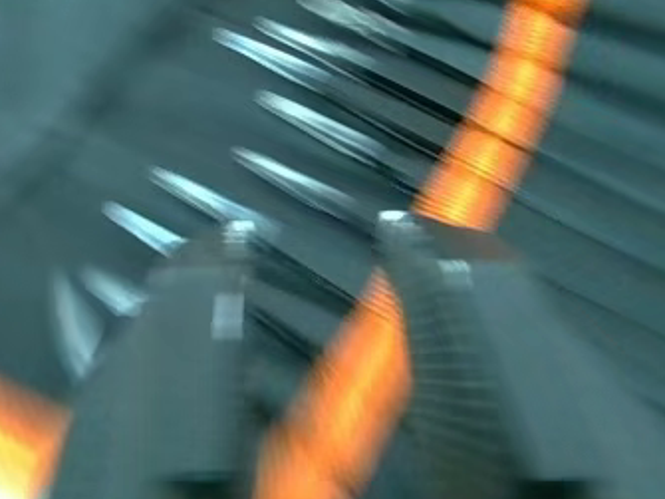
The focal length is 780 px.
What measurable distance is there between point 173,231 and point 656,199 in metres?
0.10

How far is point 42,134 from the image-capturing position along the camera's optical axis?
167 mm

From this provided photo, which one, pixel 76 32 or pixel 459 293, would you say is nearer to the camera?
pixel 459 293

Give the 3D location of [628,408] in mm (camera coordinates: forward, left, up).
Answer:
(66, -23, -13)

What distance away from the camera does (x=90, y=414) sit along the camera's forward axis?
64 millimetres

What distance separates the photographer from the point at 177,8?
0.648ft

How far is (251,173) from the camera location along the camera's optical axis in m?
0.17

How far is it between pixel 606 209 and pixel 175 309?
0.12m

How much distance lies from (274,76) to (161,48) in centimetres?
3.0

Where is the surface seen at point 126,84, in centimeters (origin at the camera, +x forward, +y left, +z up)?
(18.3, 5.0, 4.0)

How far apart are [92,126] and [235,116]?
0.03m

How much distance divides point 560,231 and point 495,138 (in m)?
0.03

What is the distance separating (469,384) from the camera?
0.07 meters

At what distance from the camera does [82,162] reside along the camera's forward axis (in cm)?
16.8

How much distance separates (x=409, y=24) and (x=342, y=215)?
66 millimetres

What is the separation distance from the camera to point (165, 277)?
79mm

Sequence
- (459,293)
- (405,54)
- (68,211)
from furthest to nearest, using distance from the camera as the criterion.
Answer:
1. (405,54)
2. (68,211)
3. (459,293)

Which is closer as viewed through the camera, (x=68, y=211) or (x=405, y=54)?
(x=68, y=211)

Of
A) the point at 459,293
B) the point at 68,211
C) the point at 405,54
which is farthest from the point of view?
the point at 405,54

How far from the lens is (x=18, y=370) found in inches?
5.38

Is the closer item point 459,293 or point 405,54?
point 459,293

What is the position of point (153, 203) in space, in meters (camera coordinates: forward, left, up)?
(0.164, 0.039, 0.010)

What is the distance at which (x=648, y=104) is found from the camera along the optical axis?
0.615 ft
